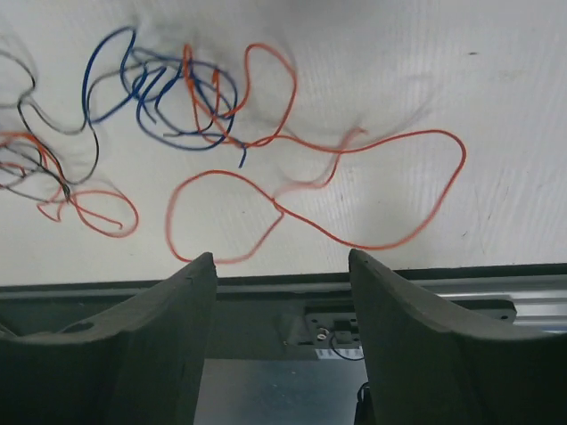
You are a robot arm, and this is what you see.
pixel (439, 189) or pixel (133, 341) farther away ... pixel (439, 189)
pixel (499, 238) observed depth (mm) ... 271
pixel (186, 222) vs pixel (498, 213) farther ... pixel (186, 222)
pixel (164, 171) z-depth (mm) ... 265
